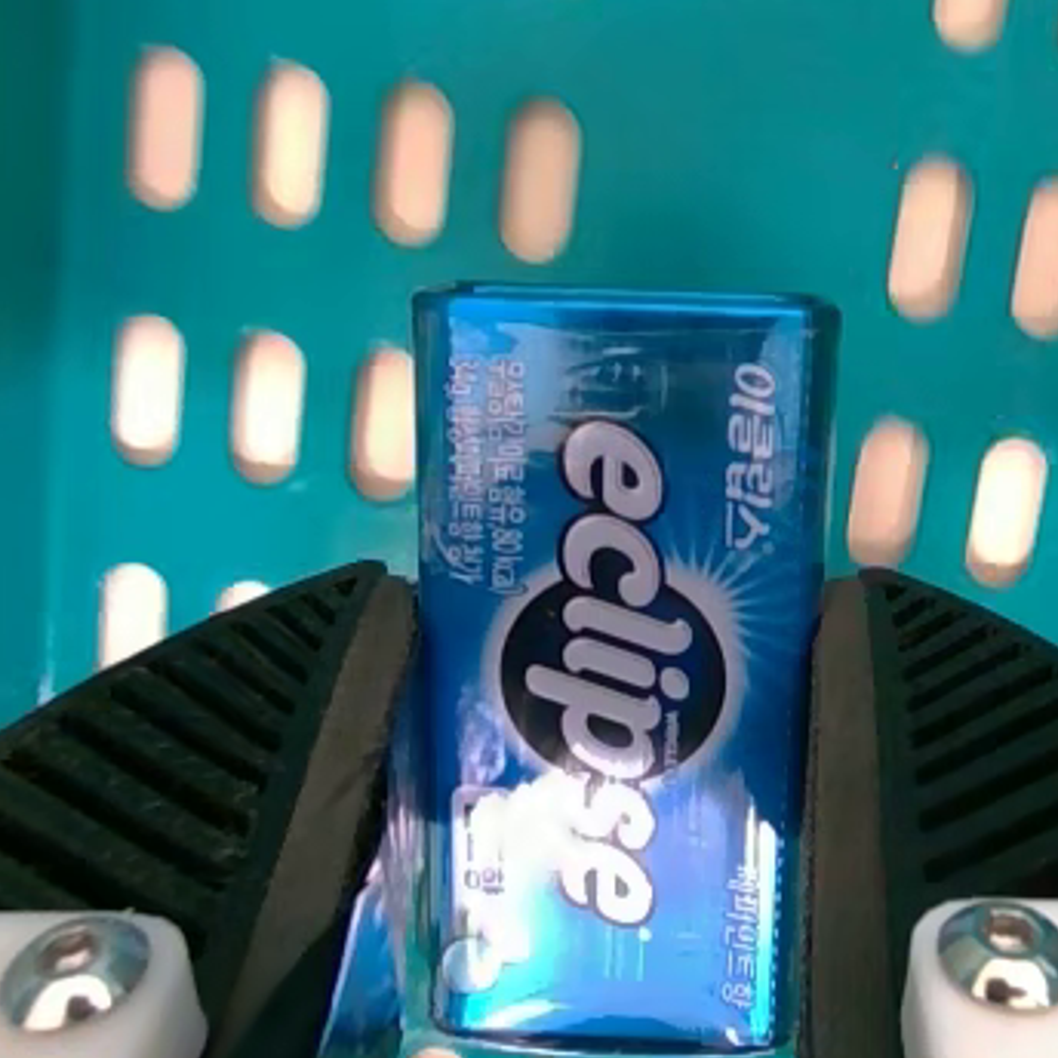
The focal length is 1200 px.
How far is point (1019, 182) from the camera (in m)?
0.171
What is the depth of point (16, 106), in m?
0.158
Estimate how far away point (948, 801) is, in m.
0.089
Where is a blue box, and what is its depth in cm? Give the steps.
Position in the image: (622, 444)
Edge pixels: (599, 1037), (627, 293)
Size in the image = √((627 - 599)² + (1037 - 293)²) = 745 px
Physical size ≈ 7.1 cm
Distance from the camera = focal length × physical size / size in the image = 1200 × 7.1 / 745 = 11.4 cm
